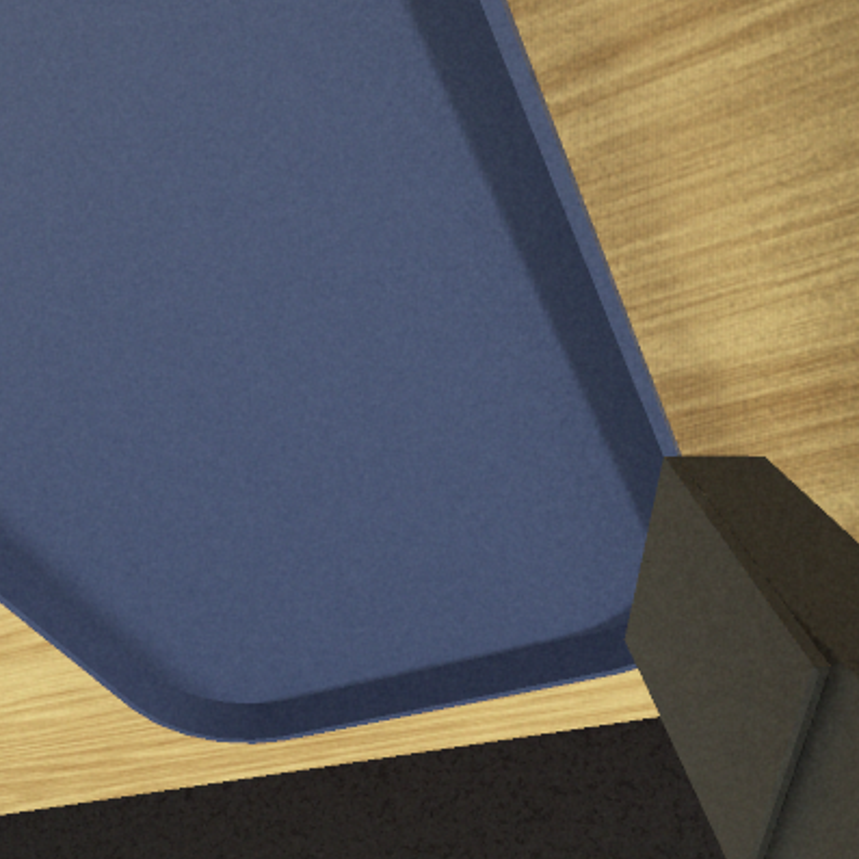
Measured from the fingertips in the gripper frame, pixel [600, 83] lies 7.6 cm right, 3.0 cm up and 13.6 cm forward.
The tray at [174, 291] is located 16.1 cm from the end effector's fingertips.
